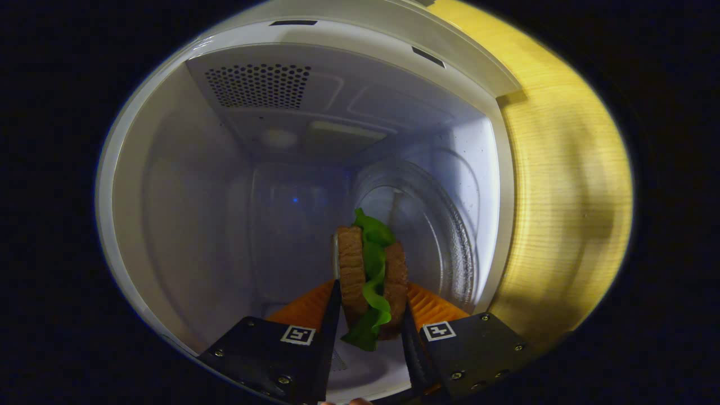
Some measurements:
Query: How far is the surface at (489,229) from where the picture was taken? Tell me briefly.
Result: 97 millimeters from the camera.
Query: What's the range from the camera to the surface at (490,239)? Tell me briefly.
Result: About 96 millimeters from the camera.
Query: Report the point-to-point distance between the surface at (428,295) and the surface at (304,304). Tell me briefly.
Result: Just about 76 millimeters.
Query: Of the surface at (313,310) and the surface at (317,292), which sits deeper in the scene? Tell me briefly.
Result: the surface at (317,292)
